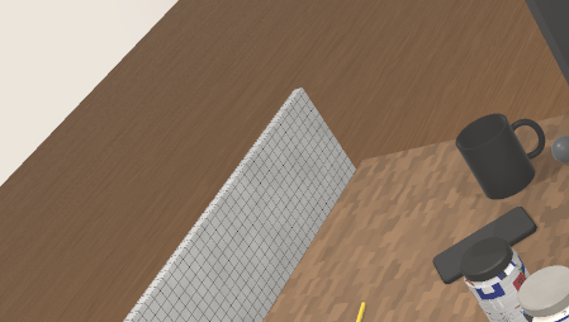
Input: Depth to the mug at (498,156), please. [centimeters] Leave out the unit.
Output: 146
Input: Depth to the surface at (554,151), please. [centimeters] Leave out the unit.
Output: 147
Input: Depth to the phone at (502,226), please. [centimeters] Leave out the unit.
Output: 143
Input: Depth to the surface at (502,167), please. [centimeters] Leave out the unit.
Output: 147
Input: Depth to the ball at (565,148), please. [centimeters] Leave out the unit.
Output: 145
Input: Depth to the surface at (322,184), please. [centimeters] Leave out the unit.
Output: 182
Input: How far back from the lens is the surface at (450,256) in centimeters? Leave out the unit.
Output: 144
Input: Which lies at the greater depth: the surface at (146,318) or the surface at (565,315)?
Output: surface at (146,318)
